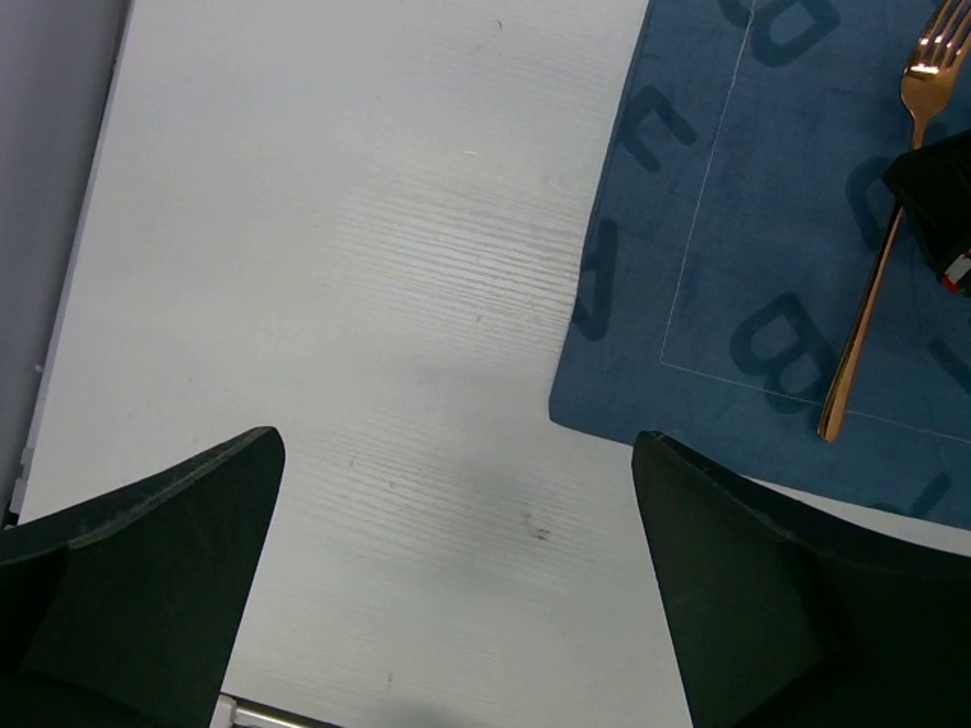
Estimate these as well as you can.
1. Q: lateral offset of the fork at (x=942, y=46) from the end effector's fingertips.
20.7 cm to the right
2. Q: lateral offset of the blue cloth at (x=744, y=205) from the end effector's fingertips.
14.0 cm to the right
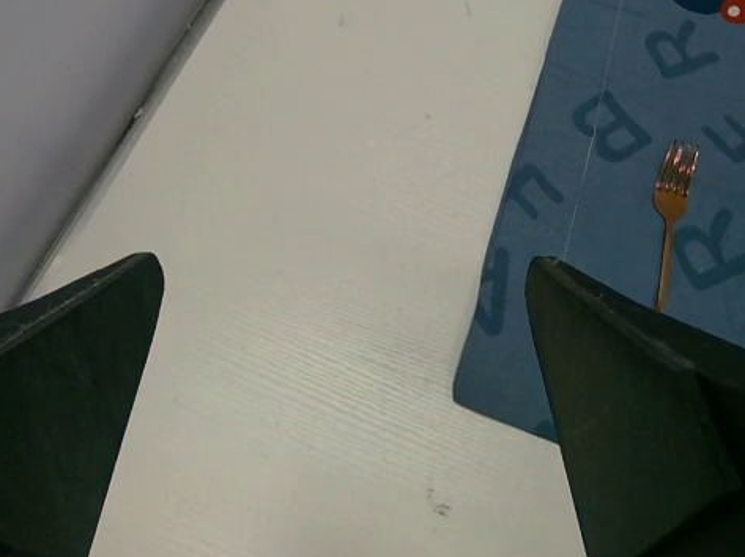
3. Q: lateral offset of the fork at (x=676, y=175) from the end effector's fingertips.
23.2 cm to the right
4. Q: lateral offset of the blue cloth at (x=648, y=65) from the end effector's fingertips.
23.0 cm to the right
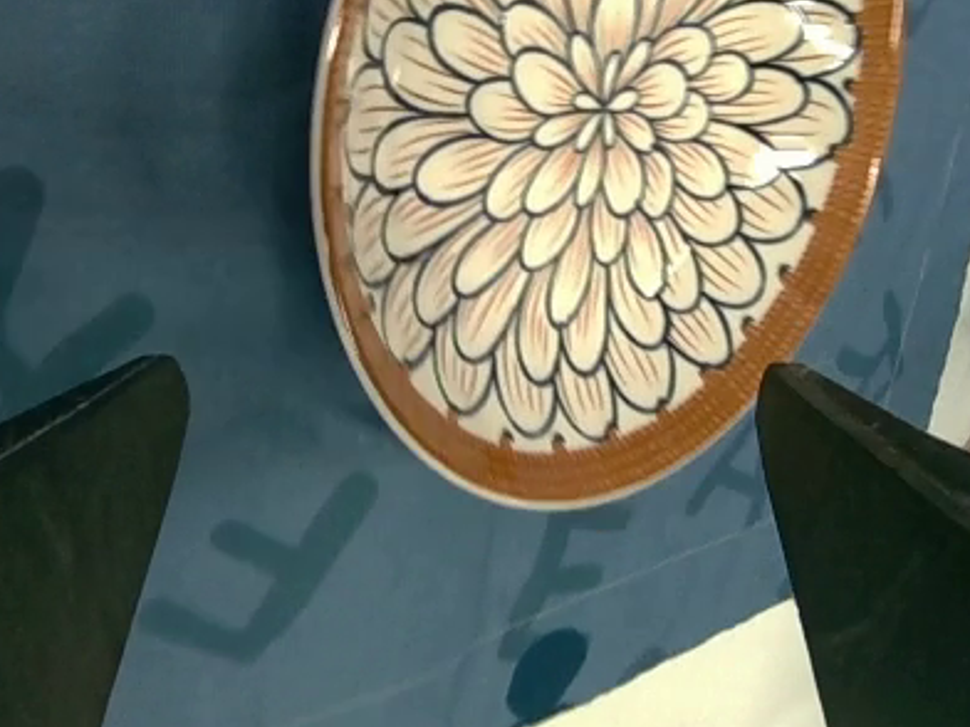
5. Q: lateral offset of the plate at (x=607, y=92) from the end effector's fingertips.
3.1 cm to the right
